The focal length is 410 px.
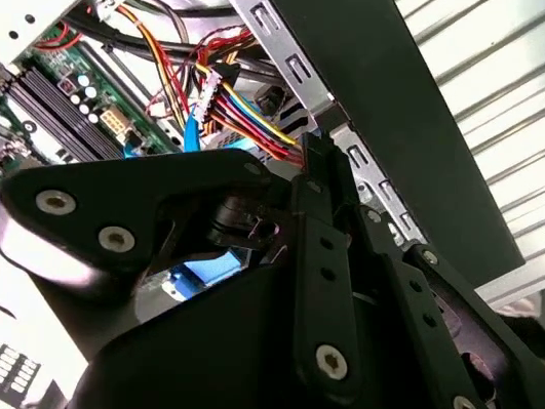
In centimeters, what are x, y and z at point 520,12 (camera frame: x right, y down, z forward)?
(19.2, -14.9, 29.9)

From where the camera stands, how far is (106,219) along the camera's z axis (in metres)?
0.075

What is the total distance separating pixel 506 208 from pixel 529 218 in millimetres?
30

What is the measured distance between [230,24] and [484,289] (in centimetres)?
39.4

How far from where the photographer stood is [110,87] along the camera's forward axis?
0.320 metres

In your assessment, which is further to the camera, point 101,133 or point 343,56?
point 101,133

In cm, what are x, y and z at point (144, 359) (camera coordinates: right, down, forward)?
(-1.9, 2.3, 6.0)

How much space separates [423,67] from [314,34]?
4.4 cm

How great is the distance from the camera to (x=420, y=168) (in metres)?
0.177

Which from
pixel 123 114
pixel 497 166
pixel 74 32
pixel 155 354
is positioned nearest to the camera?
pixel 155 354

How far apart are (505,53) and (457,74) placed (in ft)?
0.131

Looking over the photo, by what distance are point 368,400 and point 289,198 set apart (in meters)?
0.063

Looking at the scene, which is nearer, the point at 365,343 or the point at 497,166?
the point at 365,343

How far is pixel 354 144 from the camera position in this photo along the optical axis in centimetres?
17.6

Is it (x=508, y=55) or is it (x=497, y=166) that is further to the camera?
(x=497, y=166)

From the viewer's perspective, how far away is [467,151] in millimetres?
172

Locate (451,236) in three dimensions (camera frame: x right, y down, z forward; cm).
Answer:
(8.8, 1.6, 19.7)

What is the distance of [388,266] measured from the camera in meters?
0.098

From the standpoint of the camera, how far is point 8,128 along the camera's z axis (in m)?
0.338

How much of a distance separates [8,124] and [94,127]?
0.073 m

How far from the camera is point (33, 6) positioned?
0.501ft

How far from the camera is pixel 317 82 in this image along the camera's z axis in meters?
0.160

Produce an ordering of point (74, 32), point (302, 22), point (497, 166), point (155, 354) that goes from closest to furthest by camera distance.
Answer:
point (155, 354)
point (302, 22)
point (74, 32)
point (497, 166)
